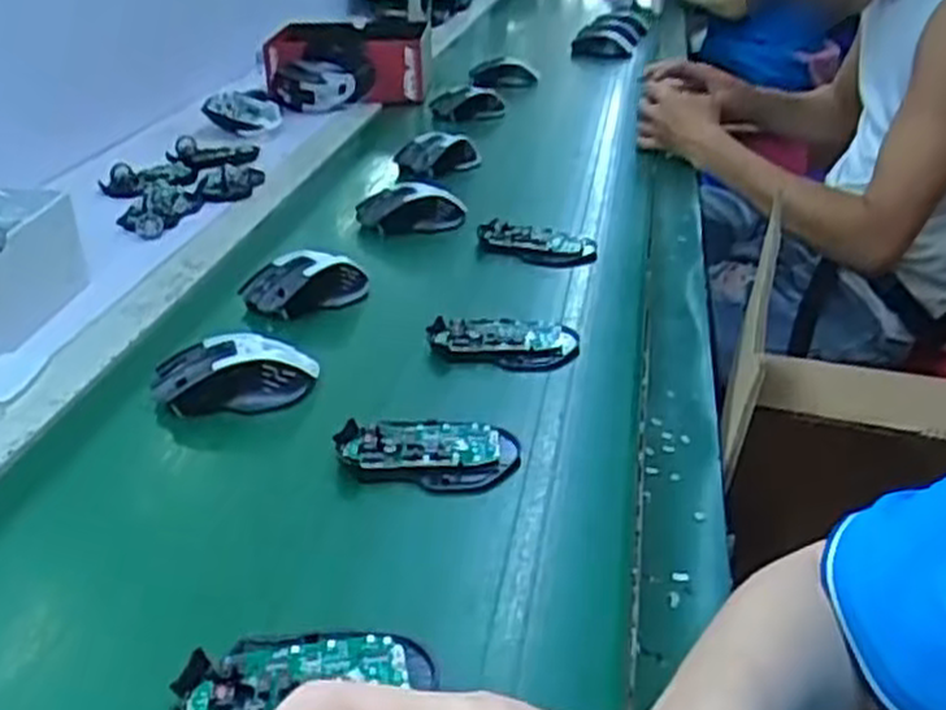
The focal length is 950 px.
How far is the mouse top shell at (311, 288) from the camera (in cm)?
82.0
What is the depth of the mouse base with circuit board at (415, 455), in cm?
60.9
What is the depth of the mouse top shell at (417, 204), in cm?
97.8
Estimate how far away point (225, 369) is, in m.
0.664
